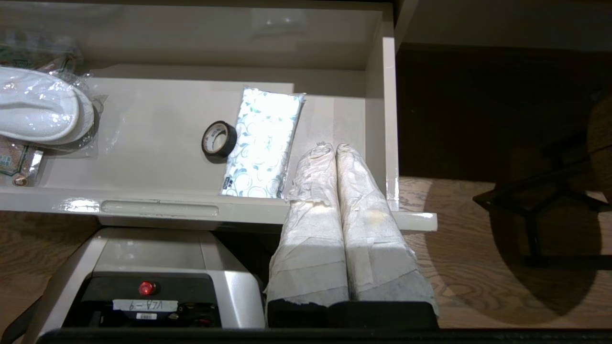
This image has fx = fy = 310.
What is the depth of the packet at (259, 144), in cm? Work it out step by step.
Real span ≈ 9.0 cm
Endpoints: (237, 139), (290, 151)
Span in the image = √((290 − 237)² + (151 − 139)²) = 54 px
Depth = focal length × real span ÷ span in the image = 310 × 9.0 ÷ 54 = 51.7 cm
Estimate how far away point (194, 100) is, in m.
0.557
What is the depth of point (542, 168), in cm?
92.0
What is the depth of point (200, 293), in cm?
61.2
